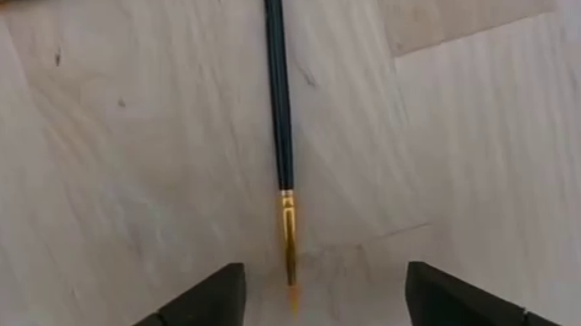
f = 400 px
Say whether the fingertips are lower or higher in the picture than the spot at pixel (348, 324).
higher
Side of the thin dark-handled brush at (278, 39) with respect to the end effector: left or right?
left
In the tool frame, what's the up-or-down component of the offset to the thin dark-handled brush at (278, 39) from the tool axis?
2.4 in up
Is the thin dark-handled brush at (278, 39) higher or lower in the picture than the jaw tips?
higher
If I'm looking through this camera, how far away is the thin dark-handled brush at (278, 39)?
4.1 in
